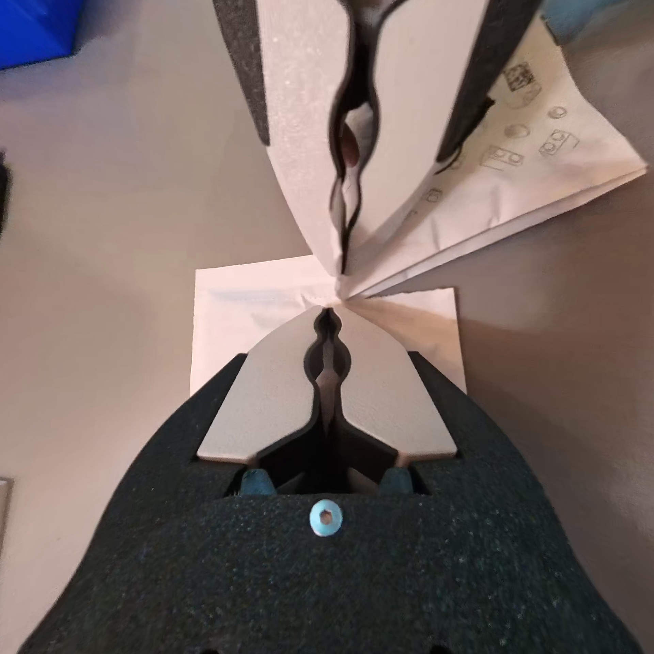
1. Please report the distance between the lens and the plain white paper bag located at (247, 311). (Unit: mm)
159
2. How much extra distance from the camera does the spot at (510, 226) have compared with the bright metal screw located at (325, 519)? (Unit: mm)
77
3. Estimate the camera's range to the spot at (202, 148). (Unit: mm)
181
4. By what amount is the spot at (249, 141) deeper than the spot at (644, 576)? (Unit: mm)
66
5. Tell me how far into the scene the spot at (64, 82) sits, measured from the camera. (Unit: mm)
215
